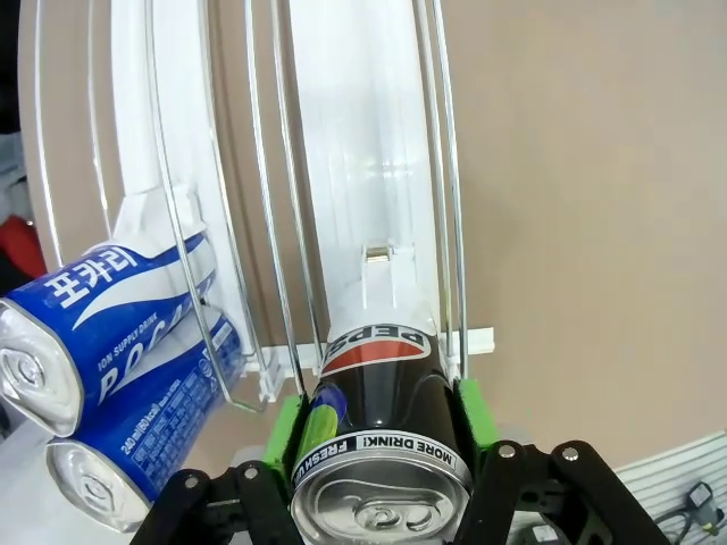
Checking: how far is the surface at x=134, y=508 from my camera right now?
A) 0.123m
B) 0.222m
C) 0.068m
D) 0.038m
A
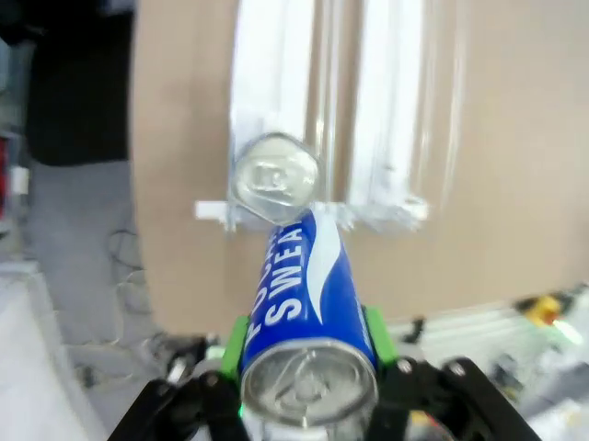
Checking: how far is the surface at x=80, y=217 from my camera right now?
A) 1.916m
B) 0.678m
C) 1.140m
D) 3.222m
C
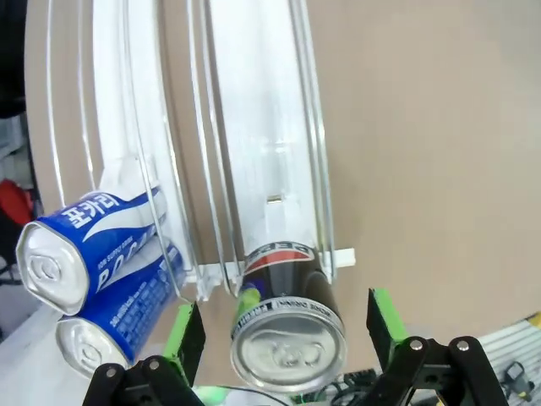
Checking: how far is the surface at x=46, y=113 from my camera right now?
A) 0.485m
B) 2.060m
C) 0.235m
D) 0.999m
C
